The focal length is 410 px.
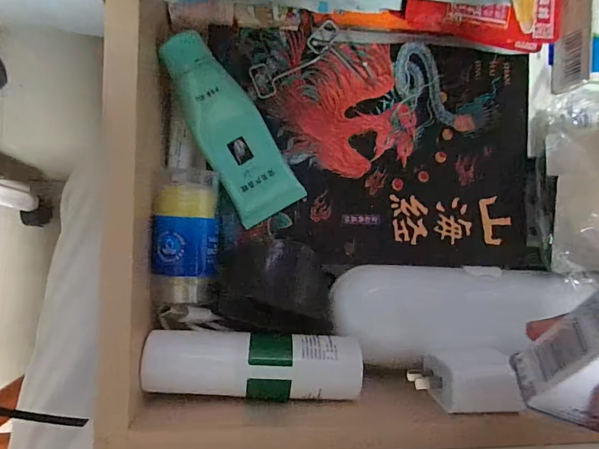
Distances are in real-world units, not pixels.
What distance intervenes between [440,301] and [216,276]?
143mm

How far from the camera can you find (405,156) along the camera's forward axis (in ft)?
0.913

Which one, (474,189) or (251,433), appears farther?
(474,189)

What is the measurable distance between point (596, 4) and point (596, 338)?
0.766ft

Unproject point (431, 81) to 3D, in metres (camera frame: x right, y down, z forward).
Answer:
(0.091, -0.099, 0.281)

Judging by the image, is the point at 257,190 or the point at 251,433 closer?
the point at 251,433

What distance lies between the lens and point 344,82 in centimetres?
27.4

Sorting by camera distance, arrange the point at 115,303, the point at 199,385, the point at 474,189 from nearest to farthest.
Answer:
1. the point at 115,303
2. the point at 199,385
3. the point at 474,189

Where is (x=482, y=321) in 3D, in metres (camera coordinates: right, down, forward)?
(0.109, 0.058, 0.243)

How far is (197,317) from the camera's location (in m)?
0.240

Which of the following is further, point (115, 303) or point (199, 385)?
point (199, 385)

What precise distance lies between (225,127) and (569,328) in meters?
0.203

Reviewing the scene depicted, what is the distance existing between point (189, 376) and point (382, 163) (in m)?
0.178

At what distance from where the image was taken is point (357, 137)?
0.273 metres

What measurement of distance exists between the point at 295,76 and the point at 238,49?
0.041 m

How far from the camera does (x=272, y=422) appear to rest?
22.9 cm

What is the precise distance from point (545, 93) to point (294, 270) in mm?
215

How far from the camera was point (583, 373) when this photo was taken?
0.466 ft

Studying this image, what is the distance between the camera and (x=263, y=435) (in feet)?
0.744

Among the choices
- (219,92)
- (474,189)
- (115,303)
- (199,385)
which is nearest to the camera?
(115,303)

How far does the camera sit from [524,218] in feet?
0.920

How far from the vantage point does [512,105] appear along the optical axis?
0.939ft

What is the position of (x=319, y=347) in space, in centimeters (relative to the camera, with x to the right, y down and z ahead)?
(1.1, 7.0, 23.2)
